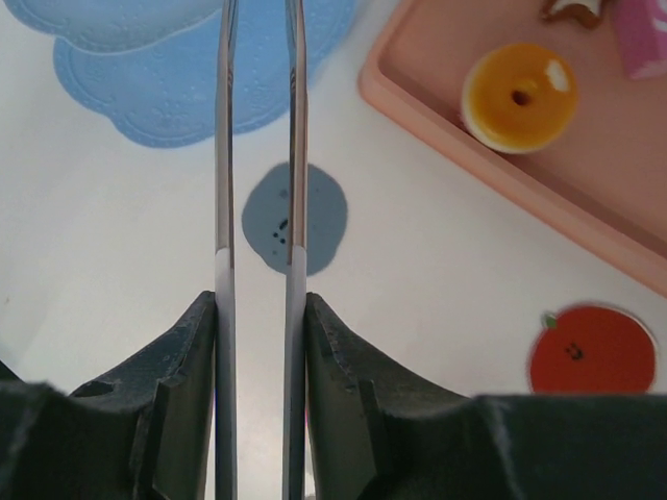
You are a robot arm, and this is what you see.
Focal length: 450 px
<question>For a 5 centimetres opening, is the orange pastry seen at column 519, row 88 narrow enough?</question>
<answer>No</answer>
